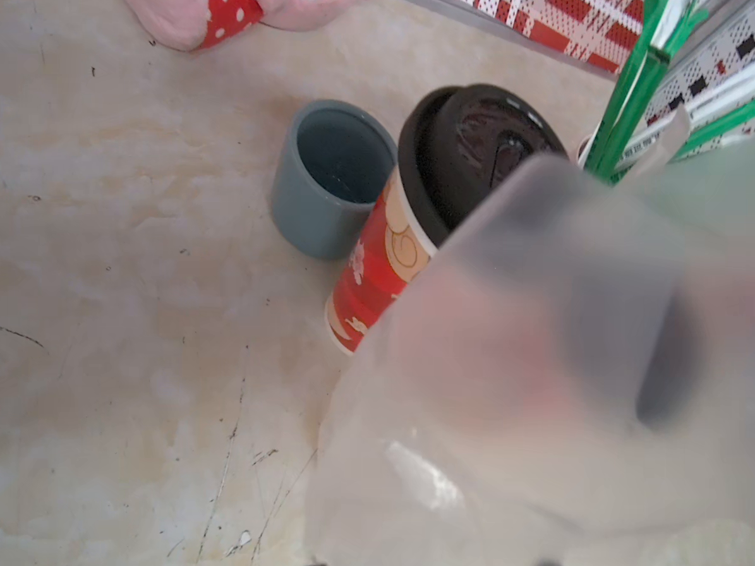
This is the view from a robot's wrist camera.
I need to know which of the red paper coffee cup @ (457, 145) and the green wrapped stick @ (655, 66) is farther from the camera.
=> green wrapped stick
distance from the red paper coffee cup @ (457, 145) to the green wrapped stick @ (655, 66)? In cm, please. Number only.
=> 13.8
